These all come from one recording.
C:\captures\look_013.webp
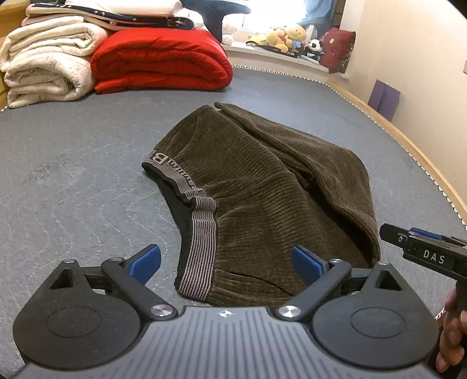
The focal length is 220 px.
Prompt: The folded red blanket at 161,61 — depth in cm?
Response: about 63.9 cm

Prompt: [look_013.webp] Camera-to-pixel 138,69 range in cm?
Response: about 65.0 cm

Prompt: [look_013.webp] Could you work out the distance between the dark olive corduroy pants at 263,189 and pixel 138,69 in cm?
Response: about 66.1 cm

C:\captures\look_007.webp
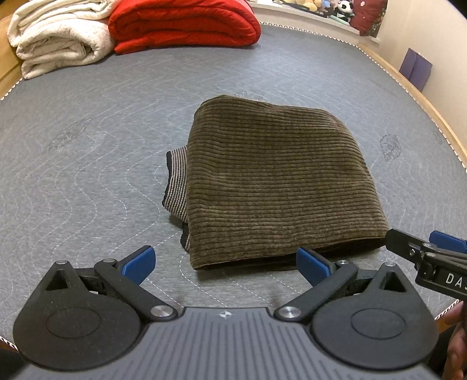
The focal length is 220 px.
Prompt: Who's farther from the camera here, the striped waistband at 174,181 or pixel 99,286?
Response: the striped waistband at 174,181

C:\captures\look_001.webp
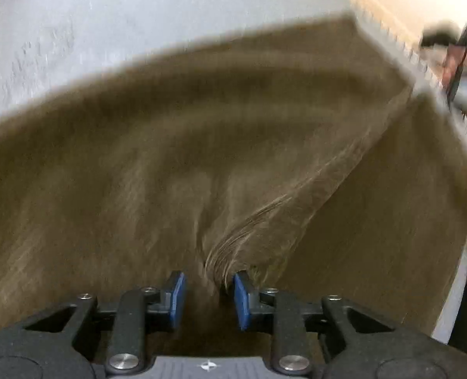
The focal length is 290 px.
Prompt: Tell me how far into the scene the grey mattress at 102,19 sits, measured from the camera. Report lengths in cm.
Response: about 25.3 cm

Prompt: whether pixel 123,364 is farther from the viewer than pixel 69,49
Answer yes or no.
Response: no

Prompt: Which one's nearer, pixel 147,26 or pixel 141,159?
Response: pixel 141,159

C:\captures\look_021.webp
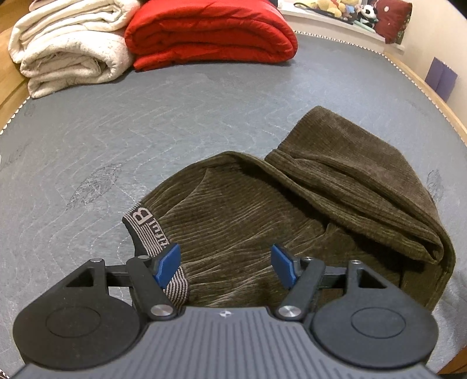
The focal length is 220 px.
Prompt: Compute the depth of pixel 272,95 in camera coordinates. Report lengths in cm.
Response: about 49.9 cm

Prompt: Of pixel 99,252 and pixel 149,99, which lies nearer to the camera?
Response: pixel 99,252

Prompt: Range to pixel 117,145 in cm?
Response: about 39.4 cm

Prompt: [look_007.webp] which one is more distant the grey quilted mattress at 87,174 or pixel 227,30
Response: pixel 227,30

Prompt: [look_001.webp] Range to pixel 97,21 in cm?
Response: about 24.8 cm

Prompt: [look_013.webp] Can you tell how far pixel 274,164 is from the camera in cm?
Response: about 36.9 cm

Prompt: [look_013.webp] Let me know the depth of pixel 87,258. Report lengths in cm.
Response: about 24.6 cm

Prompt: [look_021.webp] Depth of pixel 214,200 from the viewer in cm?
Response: about 30.0 cm

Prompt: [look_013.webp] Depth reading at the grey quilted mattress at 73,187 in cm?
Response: about 33.1 cm

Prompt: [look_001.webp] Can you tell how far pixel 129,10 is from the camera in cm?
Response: about 27.6 cm

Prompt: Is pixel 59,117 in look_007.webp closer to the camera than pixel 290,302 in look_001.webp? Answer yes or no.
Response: no

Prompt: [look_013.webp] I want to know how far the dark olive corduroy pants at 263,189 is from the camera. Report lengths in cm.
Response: about 35.1 cm

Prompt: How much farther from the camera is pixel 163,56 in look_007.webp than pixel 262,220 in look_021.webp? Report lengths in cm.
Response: 28.9 cm

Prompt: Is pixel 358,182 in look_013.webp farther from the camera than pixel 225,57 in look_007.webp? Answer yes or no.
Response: no

